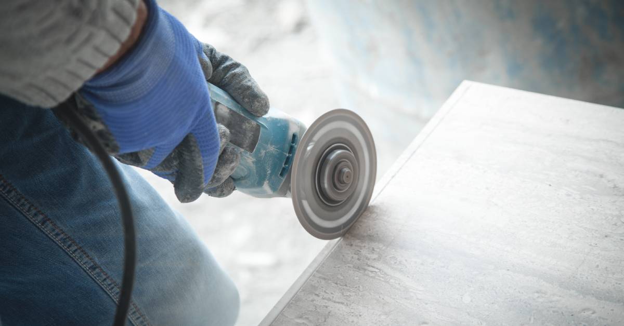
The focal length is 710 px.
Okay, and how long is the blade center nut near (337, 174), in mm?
56 millimeters
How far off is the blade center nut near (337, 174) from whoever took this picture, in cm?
64.5 centimeters
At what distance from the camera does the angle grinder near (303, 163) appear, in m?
0.628 meters
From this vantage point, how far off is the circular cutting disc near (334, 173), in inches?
25.4 inches
